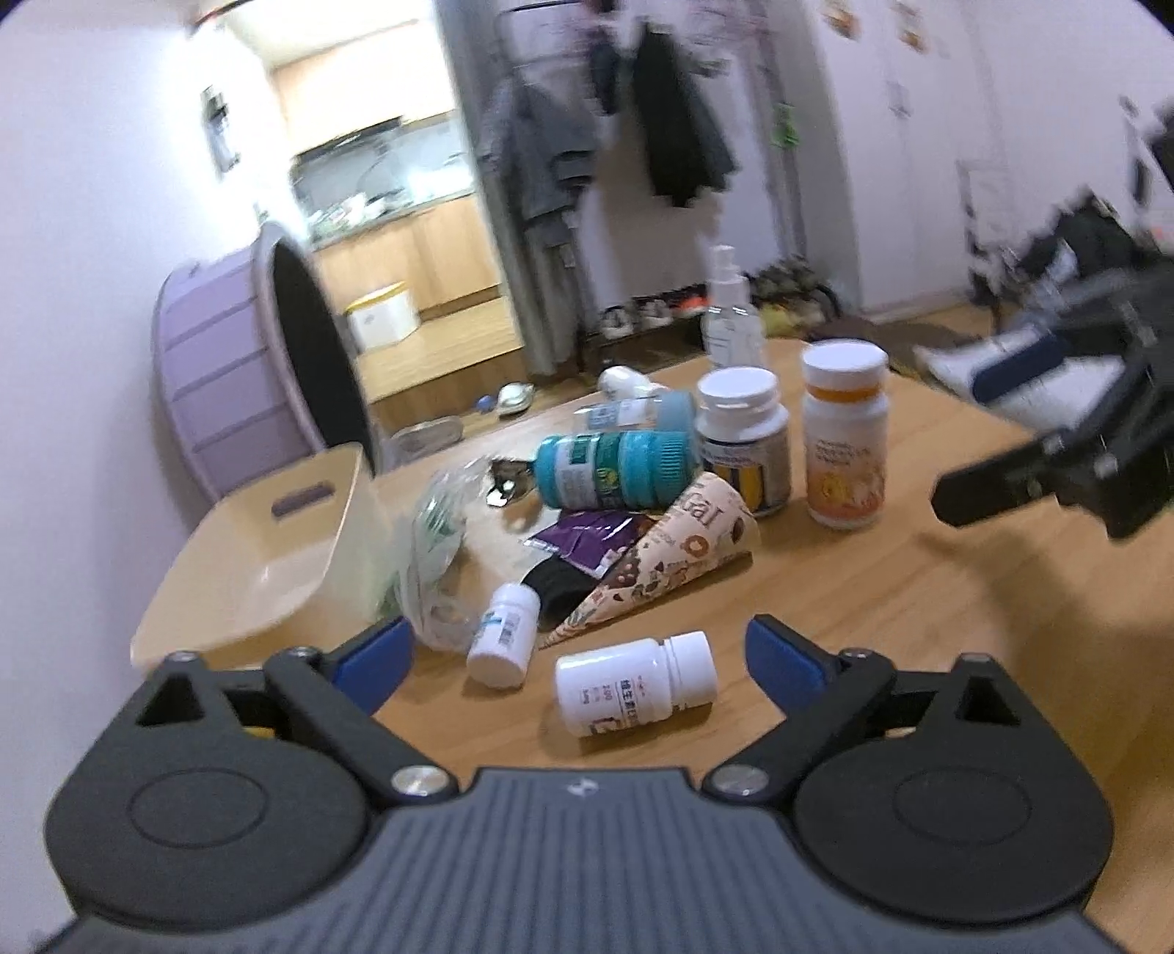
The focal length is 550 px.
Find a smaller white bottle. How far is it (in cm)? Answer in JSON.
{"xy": [502, 635], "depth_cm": 23.4}
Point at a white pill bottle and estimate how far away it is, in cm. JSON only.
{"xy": [630, 689], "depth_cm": 19.3}
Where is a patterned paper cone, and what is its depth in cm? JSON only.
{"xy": [660, 565], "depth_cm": 25.6}
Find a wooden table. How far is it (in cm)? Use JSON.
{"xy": [916, 624], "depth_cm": 20.5}
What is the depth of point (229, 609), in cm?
31.4
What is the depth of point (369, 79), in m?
2.678
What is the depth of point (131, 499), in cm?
79.9
